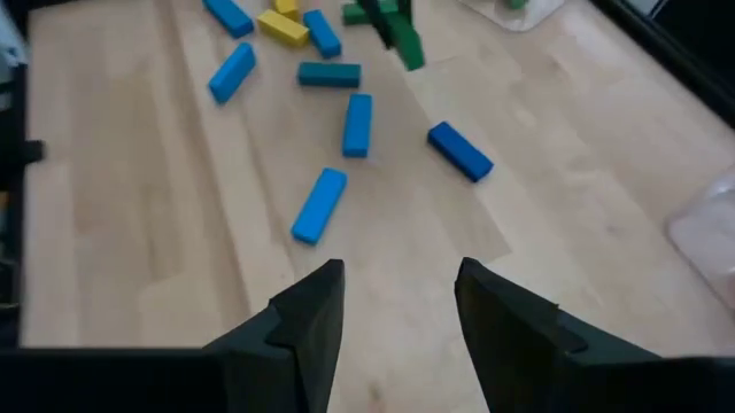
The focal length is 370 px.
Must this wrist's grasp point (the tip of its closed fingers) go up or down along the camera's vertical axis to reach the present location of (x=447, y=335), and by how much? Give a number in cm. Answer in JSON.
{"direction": "down", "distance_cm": 8.7}

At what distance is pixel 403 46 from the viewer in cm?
29.8

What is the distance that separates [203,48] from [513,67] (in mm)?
391

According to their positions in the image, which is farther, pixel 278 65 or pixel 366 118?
pixel 278 65

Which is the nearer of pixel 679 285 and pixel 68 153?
pixel 679 285

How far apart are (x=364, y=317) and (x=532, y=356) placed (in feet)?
0.853

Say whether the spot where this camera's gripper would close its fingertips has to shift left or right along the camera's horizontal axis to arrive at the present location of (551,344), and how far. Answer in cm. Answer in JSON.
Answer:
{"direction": "right", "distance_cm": 2.0}

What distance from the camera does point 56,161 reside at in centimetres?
39.4

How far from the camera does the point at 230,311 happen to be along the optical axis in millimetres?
319

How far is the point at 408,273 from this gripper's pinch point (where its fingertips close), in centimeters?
22.9

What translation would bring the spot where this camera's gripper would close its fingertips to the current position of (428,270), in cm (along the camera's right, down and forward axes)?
(4.4, 3.7, 22.6)

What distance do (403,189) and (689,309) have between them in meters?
0.269

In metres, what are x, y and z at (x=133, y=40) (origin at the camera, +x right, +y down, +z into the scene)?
(-0.307, -0.220, 0.481)

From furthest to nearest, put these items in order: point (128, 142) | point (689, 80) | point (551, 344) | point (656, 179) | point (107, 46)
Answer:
point (107, 46) → point (689, 80) → point (128, 142) → point (656, 179) → point (551, 344)

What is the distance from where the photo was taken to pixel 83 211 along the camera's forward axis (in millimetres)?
365

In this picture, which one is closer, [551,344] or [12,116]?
[551,344]

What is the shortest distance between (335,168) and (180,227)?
0.530ft

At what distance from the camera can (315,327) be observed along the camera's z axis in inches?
2.66

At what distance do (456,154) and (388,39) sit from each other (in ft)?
0.425

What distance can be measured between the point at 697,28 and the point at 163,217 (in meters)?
0.697

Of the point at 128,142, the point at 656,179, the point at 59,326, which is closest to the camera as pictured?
the point at 59,326

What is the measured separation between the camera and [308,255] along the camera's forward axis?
343 mm

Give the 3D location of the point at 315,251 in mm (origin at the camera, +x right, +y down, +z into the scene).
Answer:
(-49, 40, 344)

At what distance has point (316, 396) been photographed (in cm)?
7.2

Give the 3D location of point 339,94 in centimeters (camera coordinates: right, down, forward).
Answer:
(-3.4, -13.4, 43.4)

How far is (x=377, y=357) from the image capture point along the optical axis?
301 millimetres

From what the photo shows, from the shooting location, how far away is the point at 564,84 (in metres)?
0.439
